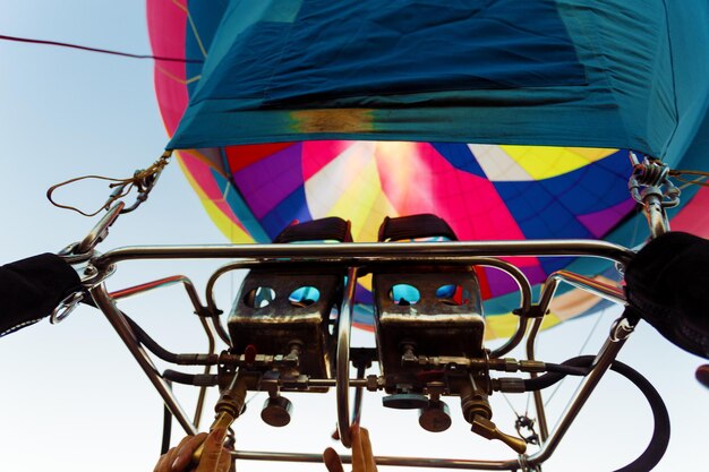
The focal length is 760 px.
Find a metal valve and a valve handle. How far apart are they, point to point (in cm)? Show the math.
Metal valve: at (484, 415), depth: about 157.6 cm
Valve handle: at (496, 434), depth: about 149.5 cm
Offset across the image: about 2.0 cm
Depth offset = 157.6 - 149.5 = 8.1 cm
Total distance = sqrt(offset across the image^2 + depth offset^2) = sqrt(2.0^2 + 8.1^2) = 8.3 cm
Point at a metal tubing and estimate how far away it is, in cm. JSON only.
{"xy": [374, 249], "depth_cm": 153.1}
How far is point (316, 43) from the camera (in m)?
2.236
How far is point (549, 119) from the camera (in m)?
1.942
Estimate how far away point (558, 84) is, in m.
2.007
